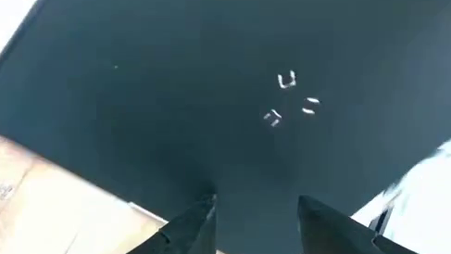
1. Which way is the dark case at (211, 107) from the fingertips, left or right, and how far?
18 mm left
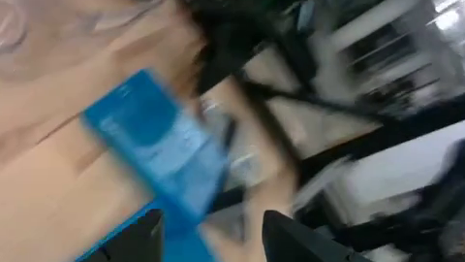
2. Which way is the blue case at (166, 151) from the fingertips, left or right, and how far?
37 mm left
